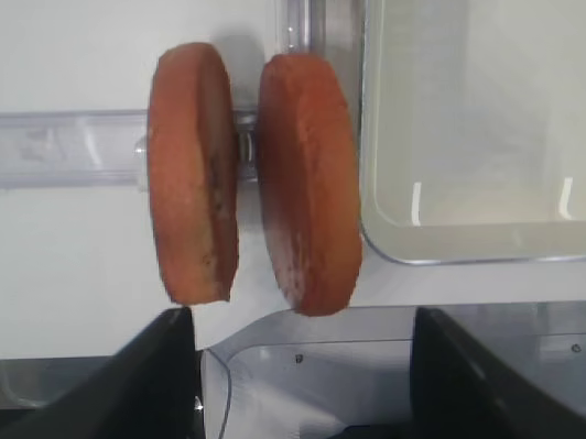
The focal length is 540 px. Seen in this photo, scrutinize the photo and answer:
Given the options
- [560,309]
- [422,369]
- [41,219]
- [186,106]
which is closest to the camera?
[422,369]

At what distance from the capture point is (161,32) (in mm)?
238

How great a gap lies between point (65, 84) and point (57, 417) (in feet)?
0.668

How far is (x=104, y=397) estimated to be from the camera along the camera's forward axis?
81 millimetres

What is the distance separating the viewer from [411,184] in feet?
0.865

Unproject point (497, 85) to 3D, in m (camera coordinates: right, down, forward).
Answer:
(0.094, -0.062, 0.248)

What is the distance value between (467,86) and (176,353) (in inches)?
7.77

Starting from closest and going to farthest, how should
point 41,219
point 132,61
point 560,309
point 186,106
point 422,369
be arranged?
point 422,369 < point 186,106 < point 132,61 < point 41,219 < point 560,309

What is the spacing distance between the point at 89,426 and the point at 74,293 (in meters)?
0.225

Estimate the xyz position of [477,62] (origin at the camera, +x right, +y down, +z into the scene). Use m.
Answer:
(0.084, -0.072, 0.244)

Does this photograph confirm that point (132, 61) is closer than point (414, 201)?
Yes

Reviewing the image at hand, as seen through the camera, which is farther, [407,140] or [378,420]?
[378,420]

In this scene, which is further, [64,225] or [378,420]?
[378,420]

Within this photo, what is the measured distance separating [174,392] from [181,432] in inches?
0.44

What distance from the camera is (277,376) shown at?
0.563m

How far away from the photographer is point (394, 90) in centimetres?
24.7

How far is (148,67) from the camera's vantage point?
243mm

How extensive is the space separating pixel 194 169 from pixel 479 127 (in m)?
0.154

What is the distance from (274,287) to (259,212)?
0.042 metres

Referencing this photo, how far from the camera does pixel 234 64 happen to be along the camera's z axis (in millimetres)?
242

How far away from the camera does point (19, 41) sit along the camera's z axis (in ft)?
0.783

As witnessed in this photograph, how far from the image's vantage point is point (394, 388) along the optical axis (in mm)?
571

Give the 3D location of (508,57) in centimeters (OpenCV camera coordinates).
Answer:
(9.8, -7.4, 24.3)
